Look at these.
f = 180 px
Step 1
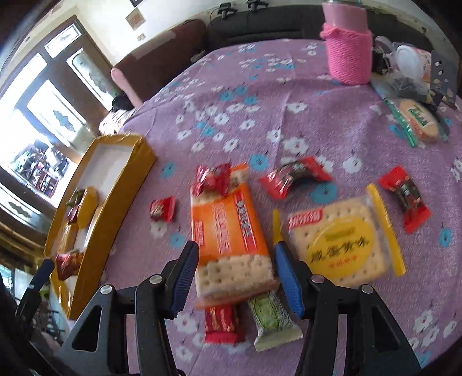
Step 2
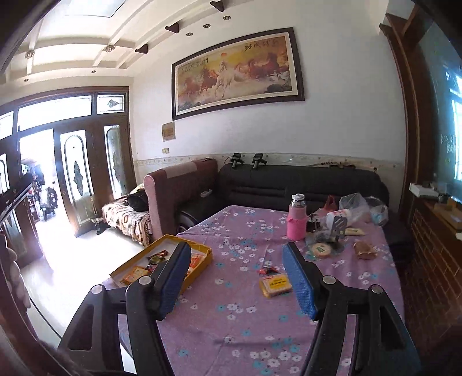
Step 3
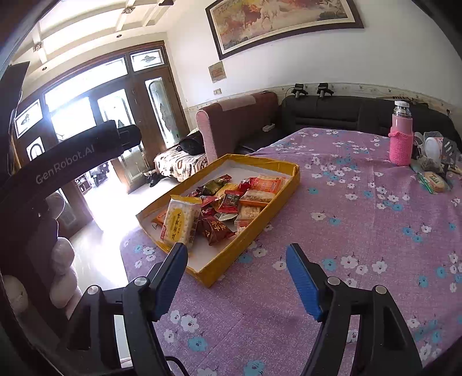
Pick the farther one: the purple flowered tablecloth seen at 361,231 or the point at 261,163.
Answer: point at 261,163
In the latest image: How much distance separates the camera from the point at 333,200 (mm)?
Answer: 319
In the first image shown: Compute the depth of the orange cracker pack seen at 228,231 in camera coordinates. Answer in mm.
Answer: 132
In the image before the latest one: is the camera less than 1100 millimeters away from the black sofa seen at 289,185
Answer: no
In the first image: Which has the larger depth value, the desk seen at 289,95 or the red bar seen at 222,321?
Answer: desk
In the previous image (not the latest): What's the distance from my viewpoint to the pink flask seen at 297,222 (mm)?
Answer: 654
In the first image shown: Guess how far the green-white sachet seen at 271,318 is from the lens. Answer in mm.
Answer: 98
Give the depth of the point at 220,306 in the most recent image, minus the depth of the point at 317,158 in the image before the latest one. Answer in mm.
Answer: -1523
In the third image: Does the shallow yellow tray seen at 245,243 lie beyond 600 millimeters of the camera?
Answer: no
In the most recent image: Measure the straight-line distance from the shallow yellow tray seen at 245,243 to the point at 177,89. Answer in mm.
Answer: 3612
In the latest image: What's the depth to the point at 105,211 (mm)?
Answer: 2423
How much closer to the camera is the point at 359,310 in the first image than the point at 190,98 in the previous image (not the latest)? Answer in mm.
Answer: 2149
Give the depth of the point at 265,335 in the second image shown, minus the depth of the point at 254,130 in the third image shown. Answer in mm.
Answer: -1349
